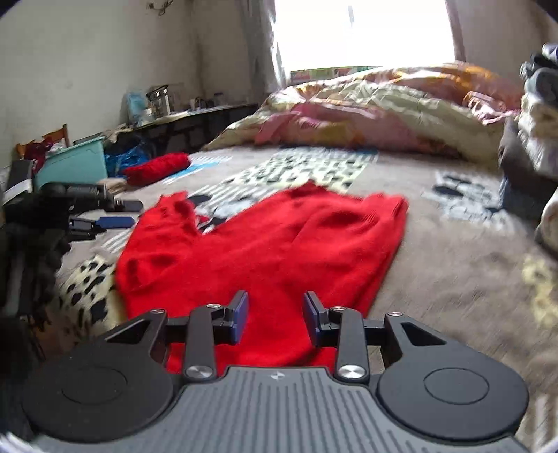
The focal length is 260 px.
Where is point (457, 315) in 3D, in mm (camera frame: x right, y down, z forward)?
(159, 70, 179)

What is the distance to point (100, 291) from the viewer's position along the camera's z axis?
0.876ft

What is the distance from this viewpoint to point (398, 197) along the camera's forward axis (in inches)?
13.77

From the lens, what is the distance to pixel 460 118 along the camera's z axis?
0.567 m

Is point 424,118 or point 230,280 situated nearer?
point 230,280

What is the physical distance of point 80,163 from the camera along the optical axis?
1043 millimetres

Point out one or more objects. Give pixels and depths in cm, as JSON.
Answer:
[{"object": "crumpled floral quilt", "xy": [366, 108], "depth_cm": 76.0}, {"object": "teal box", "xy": [73, 164], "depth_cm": 100.8}, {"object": "cluttered table", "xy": [195, 112], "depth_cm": 147.0}, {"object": "red knitted garment", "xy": [265, 240], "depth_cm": 30.1}]

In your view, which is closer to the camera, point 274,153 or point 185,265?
point 185,265

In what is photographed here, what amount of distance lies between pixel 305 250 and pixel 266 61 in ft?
6.206

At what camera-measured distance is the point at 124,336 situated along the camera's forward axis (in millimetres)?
71

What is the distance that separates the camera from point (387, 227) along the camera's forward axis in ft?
0.923

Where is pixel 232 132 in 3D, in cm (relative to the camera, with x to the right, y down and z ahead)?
(-19.9, -46.8, 109.9)

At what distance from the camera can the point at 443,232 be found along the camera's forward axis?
30.1 centimetres

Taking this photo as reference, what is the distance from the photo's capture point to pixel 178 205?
451mm

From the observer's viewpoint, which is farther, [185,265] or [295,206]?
[295,206]

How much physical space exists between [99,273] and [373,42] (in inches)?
78.26

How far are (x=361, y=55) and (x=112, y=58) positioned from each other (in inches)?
72.84

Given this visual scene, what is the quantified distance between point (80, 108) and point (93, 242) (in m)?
1.619
